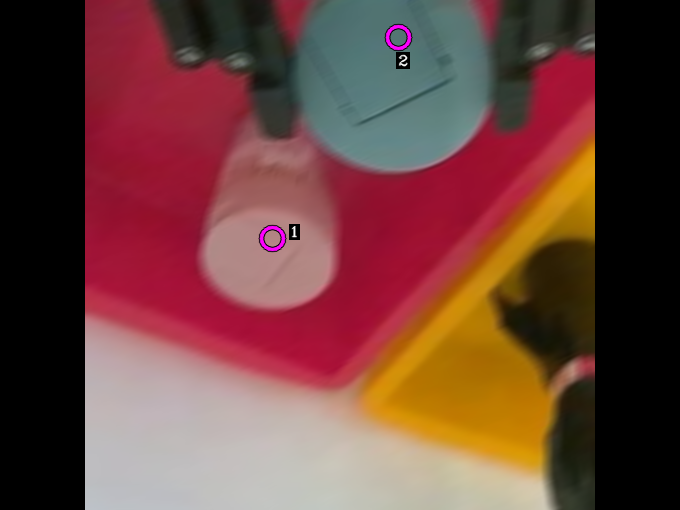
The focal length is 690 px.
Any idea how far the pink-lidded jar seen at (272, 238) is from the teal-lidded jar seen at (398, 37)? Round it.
12 cm.
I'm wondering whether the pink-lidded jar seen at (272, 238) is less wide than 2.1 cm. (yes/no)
No.
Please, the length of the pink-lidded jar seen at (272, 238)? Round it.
7 cm.
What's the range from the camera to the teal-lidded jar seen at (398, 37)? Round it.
16 cm.
